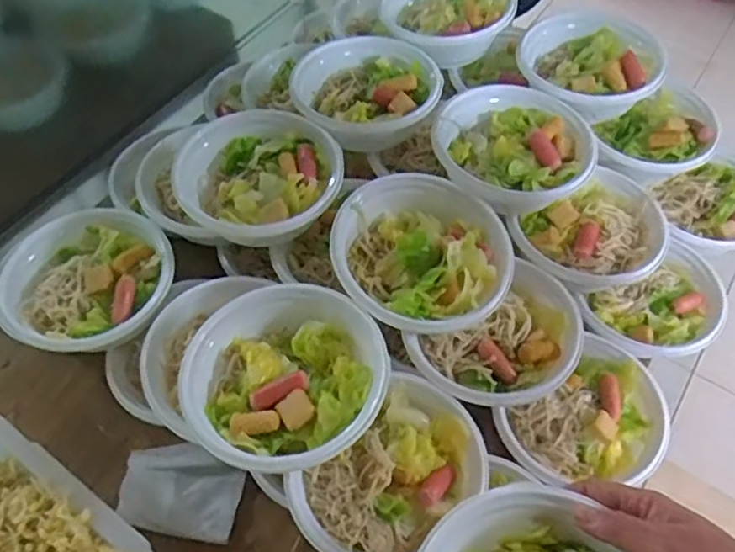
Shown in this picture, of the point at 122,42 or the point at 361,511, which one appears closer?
the point at 361,511

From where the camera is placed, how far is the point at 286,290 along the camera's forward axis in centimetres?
57.2

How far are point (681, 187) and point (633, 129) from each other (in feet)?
0.359

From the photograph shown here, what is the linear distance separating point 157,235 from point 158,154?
0.109m

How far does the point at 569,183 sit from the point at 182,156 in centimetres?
38.6

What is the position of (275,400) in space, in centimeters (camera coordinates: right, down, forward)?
(-7.4, 10.0, 52.0)

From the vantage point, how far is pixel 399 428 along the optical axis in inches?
22.40

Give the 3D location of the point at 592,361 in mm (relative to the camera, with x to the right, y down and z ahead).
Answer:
(235, 89, 672)

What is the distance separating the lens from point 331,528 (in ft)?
1.727

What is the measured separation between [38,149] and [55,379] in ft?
1.216

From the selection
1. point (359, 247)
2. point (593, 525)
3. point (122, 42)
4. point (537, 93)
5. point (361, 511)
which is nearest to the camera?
point (593, 525)

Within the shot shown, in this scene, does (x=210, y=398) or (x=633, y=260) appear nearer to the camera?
(x=210, y=398)

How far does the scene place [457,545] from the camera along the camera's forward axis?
422 mm

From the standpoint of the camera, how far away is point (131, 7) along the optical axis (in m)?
0.962

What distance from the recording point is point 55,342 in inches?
24.11

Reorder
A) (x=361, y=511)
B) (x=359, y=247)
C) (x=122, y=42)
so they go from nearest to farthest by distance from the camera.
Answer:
(x=361, y=511), (x=359, y=247), (x=122, y=42)

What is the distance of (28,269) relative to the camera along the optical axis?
0.647 m

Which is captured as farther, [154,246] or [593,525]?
[154,246]

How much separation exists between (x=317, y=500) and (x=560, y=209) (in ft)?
1.303

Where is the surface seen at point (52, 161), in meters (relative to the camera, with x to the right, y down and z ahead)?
(-0.458, -0.167, 0.936)

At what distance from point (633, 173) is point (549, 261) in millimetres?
180

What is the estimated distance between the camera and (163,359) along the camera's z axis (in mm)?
600

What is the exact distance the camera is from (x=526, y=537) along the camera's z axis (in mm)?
425
